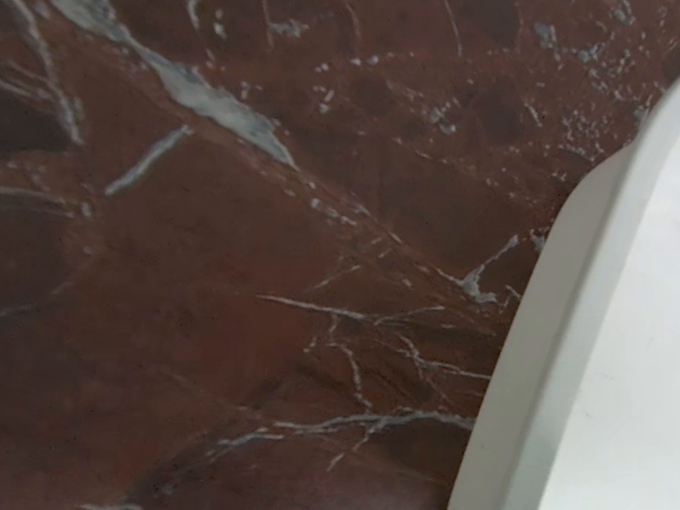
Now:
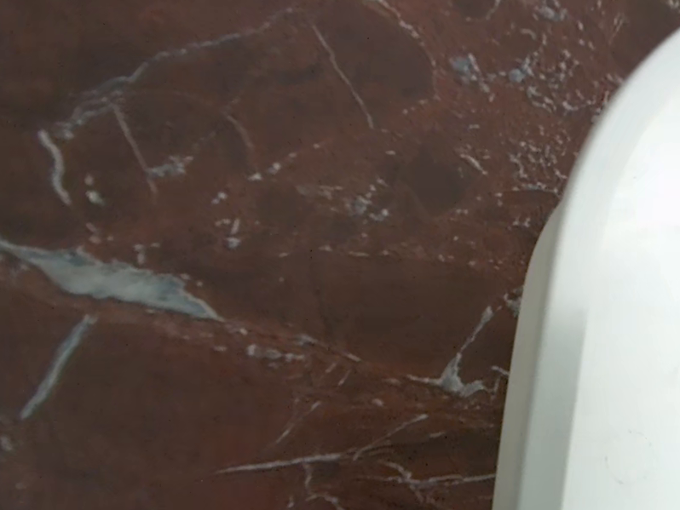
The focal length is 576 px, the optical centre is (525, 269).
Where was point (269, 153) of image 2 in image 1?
[372, 46]
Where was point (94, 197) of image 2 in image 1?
[219, 29]
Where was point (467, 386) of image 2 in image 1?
[482, 294]
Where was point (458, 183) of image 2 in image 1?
[516, 125]
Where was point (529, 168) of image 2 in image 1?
[576, 133]
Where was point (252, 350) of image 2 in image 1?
[315, 203]
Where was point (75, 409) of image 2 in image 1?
[153, 201]
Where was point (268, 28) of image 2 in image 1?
out of view
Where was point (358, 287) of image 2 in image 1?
[415, 181]
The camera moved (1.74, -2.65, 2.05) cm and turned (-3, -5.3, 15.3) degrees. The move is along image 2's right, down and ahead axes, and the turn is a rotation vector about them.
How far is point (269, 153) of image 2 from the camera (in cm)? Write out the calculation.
In image 1: (372, 46)
Lens distortion: small, but non-square pixels can throw off triangulation
Depth by eye ≈ 12.8 cm
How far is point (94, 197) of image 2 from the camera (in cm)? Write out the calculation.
In image 1: (219, 29)
Lens distortion: small, but non-square pixels can throw off triangulation
Depth by eye ≈ 11.9 cm
